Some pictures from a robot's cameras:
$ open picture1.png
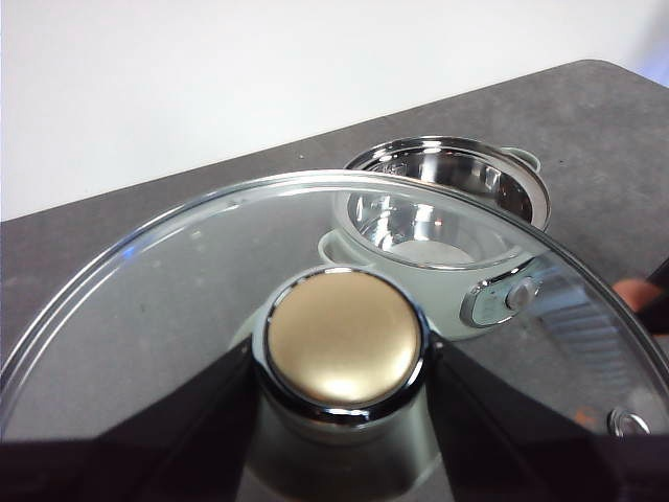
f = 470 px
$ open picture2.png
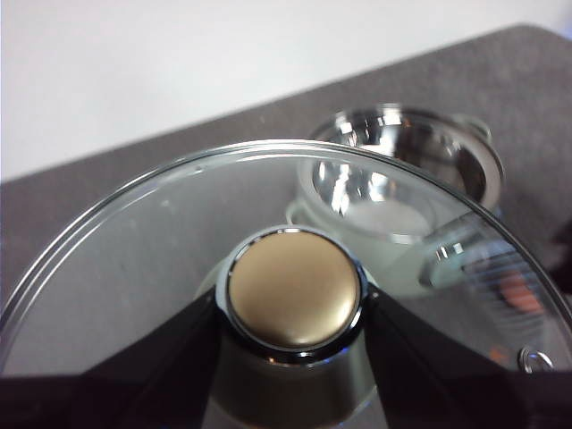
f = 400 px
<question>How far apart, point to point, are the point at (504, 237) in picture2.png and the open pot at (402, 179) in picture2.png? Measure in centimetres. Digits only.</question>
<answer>5.5</answer>
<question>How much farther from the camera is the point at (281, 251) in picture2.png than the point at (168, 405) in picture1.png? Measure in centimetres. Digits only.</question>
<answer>2.6</answer>
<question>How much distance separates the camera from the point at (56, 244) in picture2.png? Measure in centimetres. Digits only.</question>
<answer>17.2</answer>
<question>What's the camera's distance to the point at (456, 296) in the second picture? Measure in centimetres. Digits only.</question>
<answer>49.4</answer>
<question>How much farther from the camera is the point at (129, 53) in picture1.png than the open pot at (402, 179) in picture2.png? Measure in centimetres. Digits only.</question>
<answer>45.9</answer>
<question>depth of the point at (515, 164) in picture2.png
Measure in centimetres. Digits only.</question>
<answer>66.6</answer>
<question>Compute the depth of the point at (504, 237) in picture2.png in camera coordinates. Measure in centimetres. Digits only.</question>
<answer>18.0</answer>
